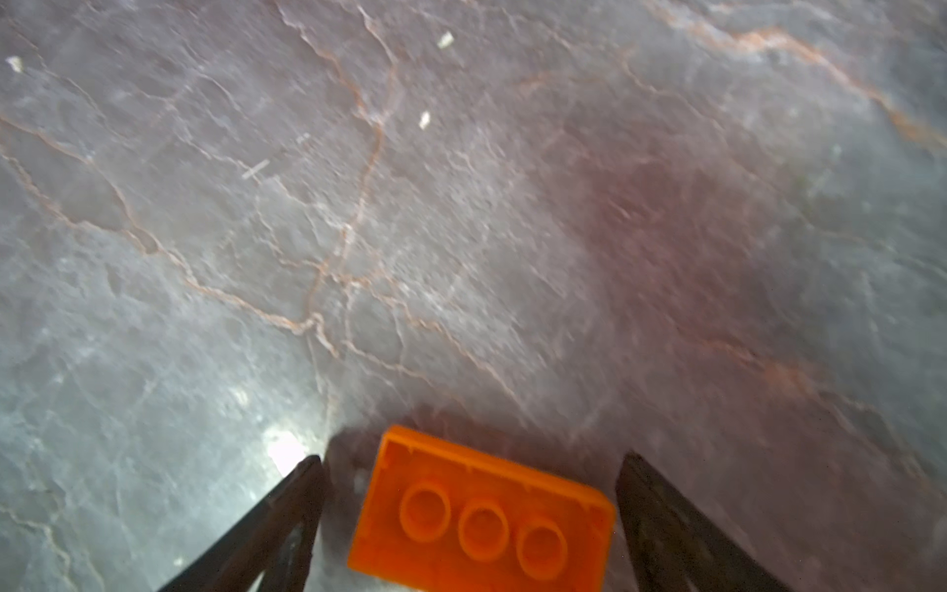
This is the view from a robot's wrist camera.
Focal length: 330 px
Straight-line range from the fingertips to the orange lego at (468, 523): 11 mm.
